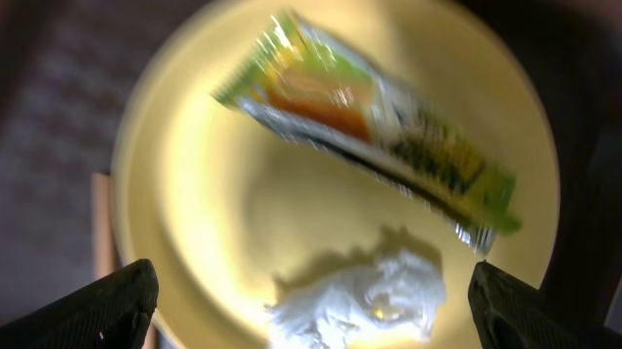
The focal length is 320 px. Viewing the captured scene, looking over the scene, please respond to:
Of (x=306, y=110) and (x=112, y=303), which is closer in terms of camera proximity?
(x=112, y=303)

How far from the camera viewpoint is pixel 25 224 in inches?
5.79

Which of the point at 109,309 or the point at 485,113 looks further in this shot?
the point at 485,113

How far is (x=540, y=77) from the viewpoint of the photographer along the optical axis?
161mm

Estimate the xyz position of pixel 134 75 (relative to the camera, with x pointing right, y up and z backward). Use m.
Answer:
(-0.085, 0.048, -0.152)

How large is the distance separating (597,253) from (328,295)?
0.446ft

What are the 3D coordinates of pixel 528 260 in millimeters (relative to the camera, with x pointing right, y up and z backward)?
(95, -38, -138)

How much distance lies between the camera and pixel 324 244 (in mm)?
149

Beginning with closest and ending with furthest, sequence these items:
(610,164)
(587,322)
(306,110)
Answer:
(587,322)
(306,110)
(610,164)

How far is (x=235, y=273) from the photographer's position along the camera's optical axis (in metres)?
0.145

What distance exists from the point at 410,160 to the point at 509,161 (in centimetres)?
4.8

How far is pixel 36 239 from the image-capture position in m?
0.147

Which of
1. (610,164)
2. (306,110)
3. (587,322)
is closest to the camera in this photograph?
(587,322)

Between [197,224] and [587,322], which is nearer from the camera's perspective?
[587,322]

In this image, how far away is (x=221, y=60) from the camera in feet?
0.456

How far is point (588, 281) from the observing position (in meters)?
0.155

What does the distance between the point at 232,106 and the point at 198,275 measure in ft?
0.255

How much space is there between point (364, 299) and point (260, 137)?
0.276 ft

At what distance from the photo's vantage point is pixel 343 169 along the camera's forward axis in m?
0.152

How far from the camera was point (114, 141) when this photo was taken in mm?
151

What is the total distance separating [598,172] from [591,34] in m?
0.069

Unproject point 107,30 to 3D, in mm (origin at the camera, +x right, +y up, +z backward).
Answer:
(-99, 70, -153)

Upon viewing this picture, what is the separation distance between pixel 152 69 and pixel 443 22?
138 mm
